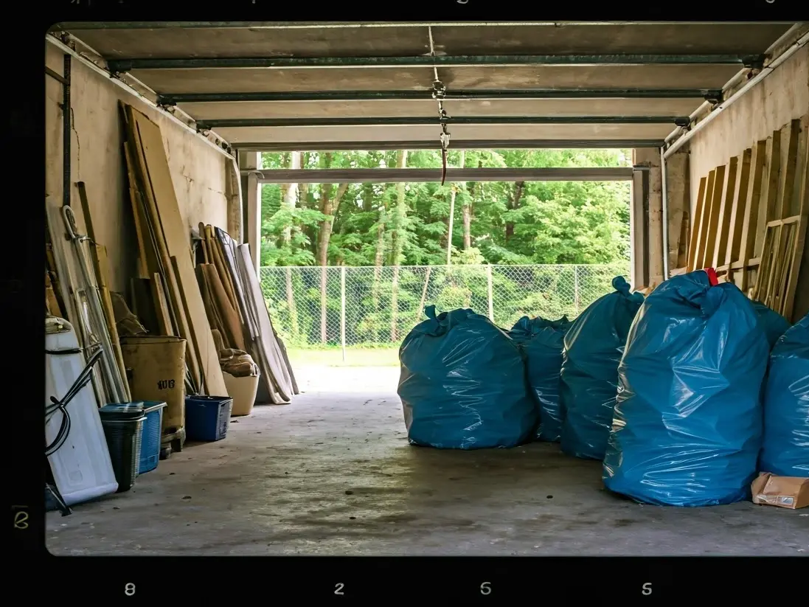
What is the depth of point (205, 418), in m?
5.238
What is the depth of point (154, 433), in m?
4.227
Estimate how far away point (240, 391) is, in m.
6.574
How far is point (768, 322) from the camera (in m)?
3.965
